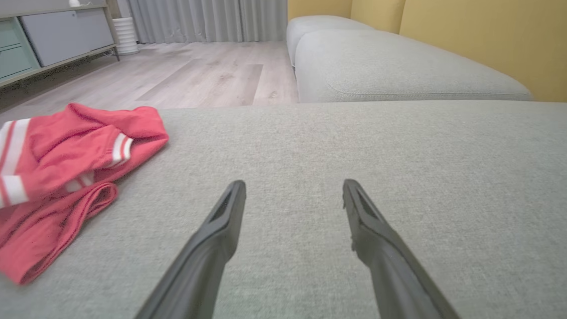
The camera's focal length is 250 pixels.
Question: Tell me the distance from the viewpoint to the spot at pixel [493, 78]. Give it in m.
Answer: Somewhere near 0.609 meters.

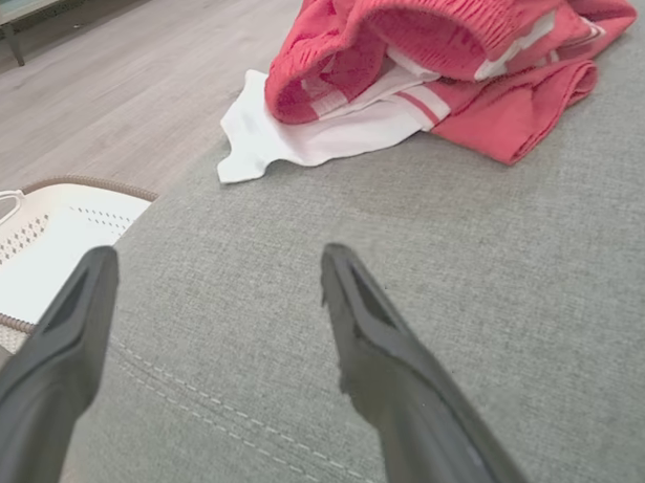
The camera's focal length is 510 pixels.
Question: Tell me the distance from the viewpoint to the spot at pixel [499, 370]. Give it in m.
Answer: Somewhere near 0.188 meters.

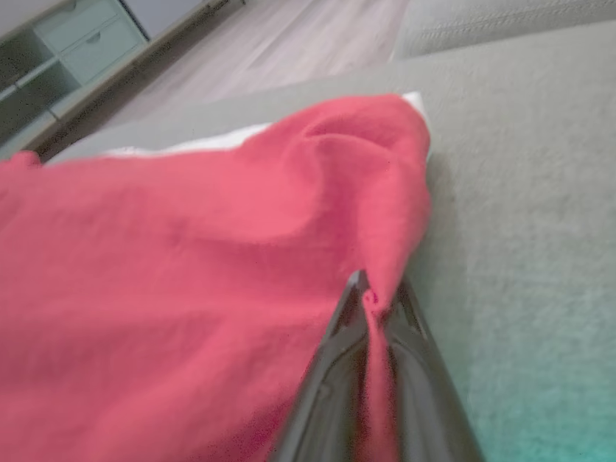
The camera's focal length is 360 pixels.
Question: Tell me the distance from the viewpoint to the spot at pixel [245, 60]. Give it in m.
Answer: Somewhere near 1.811 meters.

